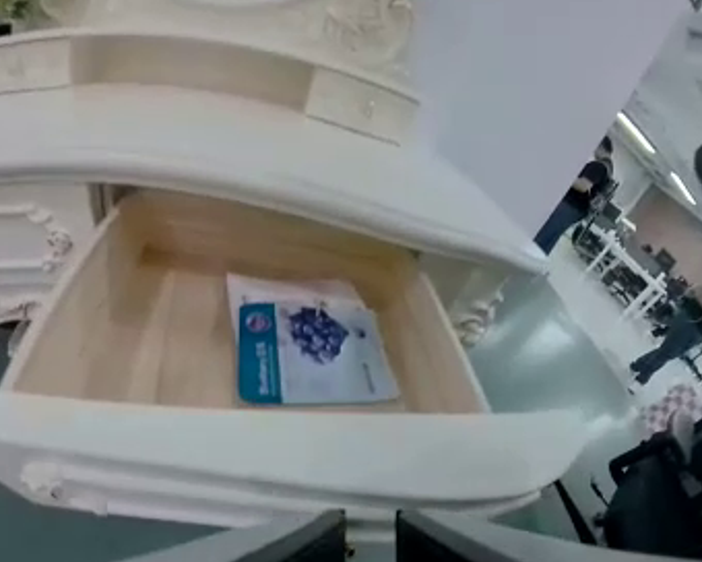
<question>camera to the surface at (316,306) distance pls</question>
<answer>The photo places the surface at (316,306) at a depth of 331 mm.</answer>
<question>Estimate how far the surface at (360,149) lies from the surface at (316,306) in the physical scene.</question>
<answer>A string stretched from the surface at (316,306) to the surface at (360,149) would measure 235 mm.</answer>
<question>Distance between the surface at (335,149) and the surface at (162,308) please</question>
<answer>Straight-line distance, the surface at (335,149) to the surface at (162,308): 267 mm.</answer>
